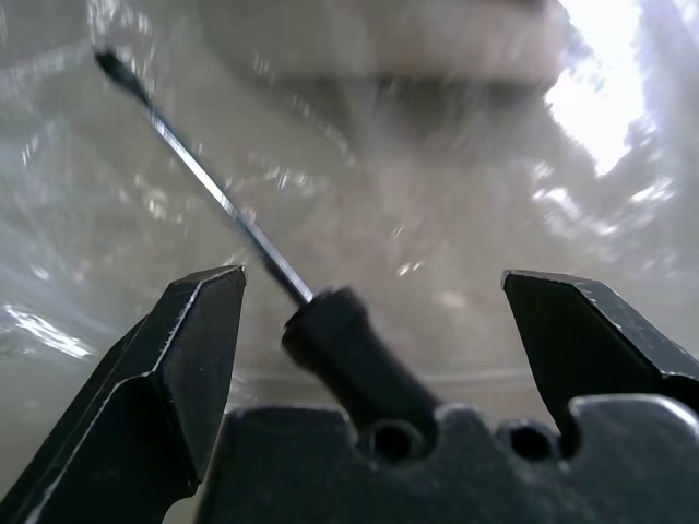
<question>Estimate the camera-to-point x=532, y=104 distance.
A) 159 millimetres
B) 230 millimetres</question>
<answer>A)</answer>
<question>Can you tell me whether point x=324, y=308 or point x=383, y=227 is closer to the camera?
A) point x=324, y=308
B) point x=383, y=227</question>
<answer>A)</answer>
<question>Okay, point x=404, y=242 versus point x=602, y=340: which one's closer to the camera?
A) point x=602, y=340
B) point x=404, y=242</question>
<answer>A)</answer>
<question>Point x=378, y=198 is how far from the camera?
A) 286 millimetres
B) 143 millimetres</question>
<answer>B)</answer>
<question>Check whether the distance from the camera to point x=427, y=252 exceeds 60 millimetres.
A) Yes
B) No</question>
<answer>A)</answer>
